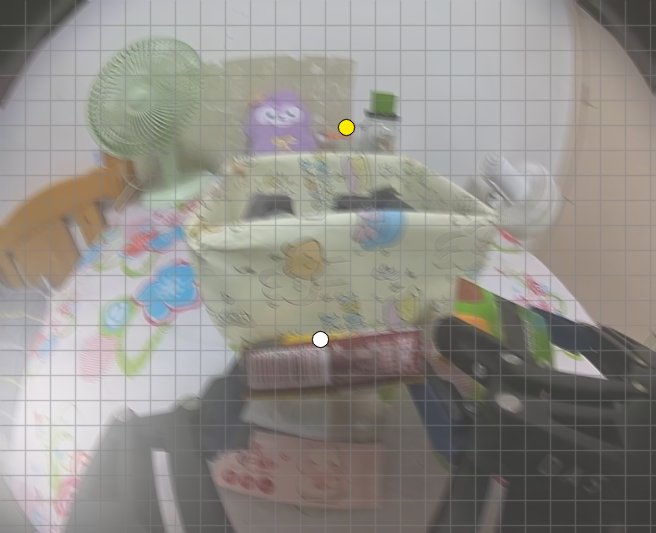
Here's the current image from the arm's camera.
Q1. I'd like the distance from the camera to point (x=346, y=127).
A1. Its depth is about 21.4 inches.

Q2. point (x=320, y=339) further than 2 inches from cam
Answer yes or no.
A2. Yes

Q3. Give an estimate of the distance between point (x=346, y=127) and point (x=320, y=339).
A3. Looks like 24.3 inches.

